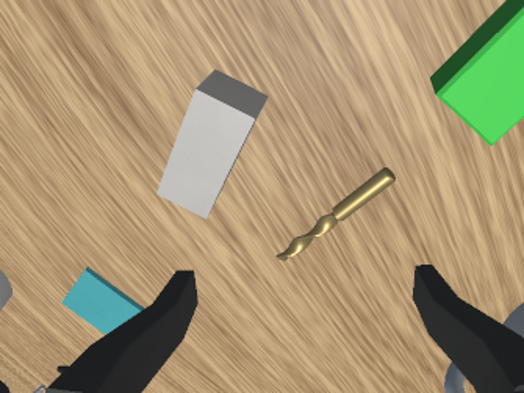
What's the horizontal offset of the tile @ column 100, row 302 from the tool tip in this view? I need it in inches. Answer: 5.2 in left
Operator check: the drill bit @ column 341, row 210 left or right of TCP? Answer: Right
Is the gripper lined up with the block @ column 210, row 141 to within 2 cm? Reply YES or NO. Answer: NO
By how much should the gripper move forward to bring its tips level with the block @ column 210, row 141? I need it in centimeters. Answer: 2.9 cm
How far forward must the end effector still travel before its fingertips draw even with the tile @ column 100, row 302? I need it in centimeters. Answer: 10.1 cm
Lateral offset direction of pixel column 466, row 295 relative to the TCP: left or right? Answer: Right
